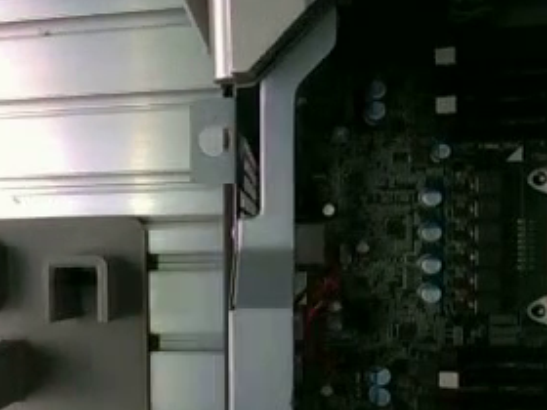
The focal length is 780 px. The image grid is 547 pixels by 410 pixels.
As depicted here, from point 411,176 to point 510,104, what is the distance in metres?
0.048

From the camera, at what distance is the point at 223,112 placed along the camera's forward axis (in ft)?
0.730

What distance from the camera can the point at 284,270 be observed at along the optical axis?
21.3 centimetres

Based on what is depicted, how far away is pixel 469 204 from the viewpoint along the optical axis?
0.349 meters

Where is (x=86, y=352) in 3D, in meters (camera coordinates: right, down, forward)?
(-0.090, 0.071, 0.362)

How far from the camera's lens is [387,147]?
1.156 ft

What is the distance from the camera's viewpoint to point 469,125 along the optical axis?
1.145 ft

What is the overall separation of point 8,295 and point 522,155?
0.241 metres

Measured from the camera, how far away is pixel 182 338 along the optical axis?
36.4 cm

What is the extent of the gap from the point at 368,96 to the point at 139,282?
0.131 m

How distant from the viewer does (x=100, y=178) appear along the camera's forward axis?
37.2 cm

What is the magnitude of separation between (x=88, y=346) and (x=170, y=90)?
12.8 centimetres

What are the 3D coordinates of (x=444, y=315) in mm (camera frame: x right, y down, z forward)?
(72, 48, 347)

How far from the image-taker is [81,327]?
362 mm

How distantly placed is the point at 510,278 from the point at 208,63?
16.4 centimetres

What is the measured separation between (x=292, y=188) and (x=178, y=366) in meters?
0.172

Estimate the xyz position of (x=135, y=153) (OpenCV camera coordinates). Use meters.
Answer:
(-0.066, -0.025, 0.371)

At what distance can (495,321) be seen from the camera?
13.63 inches
